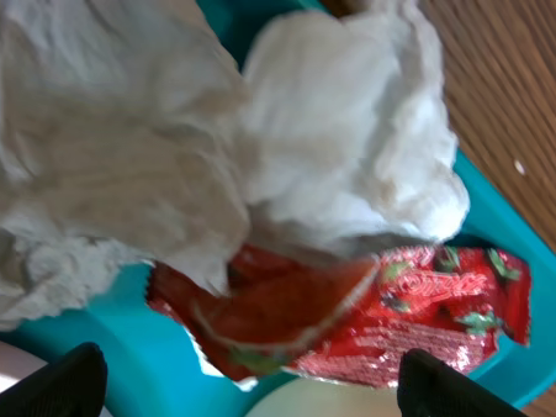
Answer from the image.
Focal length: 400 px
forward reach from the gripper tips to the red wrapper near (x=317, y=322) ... 1.8 centimeters.
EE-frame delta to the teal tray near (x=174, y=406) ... 3.3 centimeters left, 7.4 centimeters down, 4.8 centimeters forward.
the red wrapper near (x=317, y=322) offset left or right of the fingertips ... 1.9 centimeters right.
